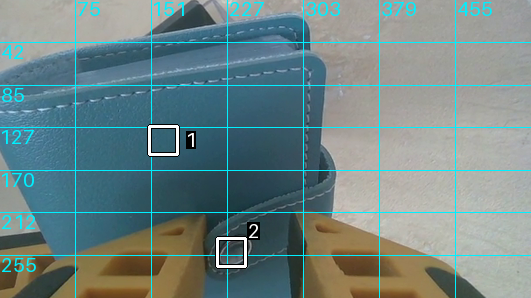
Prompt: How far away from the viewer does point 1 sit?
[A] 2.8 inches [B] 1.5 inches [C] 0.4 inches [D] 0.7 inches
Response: A

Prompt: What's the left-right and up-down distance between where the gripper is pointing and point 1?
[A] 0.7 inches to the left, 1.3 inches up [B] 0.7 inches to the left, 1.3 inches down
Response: A

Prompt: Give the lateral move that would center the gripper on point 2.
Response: 0.2 inches to the left

